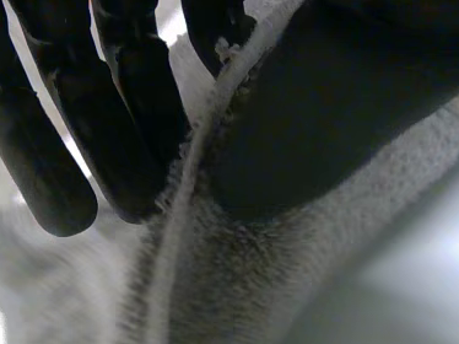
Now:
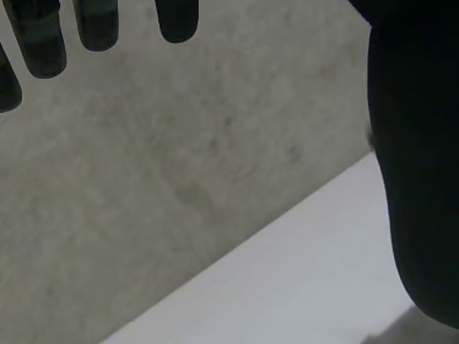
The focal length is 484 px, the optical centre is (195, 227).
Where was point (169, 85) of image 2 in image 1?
out of view
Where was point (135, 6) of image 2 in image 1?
out of view
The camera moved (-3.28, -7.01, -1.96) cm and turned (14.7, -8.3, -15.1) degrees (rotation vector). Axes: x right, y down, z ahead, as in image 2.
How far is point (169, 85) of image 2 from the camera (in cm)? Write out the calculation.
Match in image 1: out of view, so can't triangulate
Depth by eye ≈ 68.6 cm
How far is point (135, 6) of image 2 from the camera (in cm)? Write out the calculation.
Match in image 1: out of view, so can't triangulate
Depth by eye ≈ 66.3 cm
